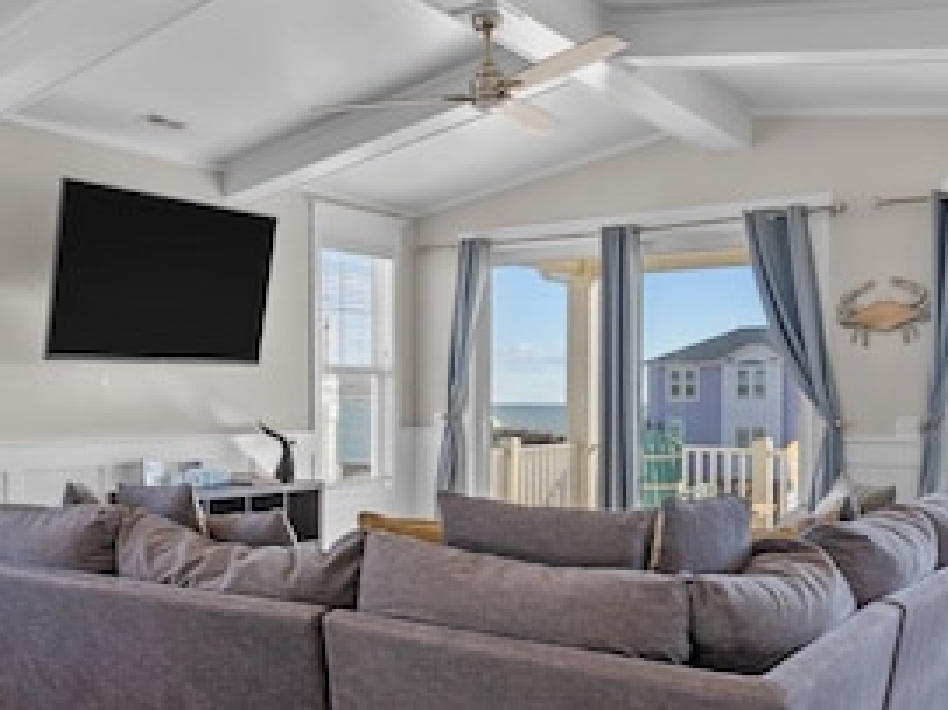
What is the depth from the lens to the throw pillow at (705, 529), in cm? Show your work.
Edges: (658, 534), (752, 534)
Actual size across the line of sight ≈ 23.2 cm
Size in the image = 752 - 658 = 94 px
Focal length ≈ 1170 px
Distance from the camera = focal length · actual size / size in the image = 1170 · 23.2 / 94 = 288.8 cm
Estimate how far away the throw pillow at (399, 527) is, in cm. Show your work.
Edges: (356, 520), (442, 531)
Actual size across the line of sight ≈ 25.2 cm
Size in the image = √((442 - 356)² + (531 - 520)²) = 87 px
Distance from the camera = focal length · actual size / size in the image = 1170 · 25.2 / 87 = 338.9 cm
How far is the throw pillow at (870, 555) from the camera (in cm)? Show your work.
Edges: (805, 542), (922, 516)
Actual size across the line of sight ≈ 31.5 cm
Size in the image = √((922 - 805)² + (542 - 516)²) = 120 px
Distance from the camera = focal length · actual size / size in the image = 1170 · 31.5 / 120 = 307.1 cm
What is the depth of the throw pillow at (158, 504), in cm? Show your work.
Edges: (110, 494), (201, 523)
Actual size across the line of sight ≈ 32.9 cm
Size in the image = √((201 - 110)² + (523 - 494)²) = 96 px
Distance from the camera = focal length · actual size / size in the image = 1170 · 32.9 / 96 = 401.0 cm
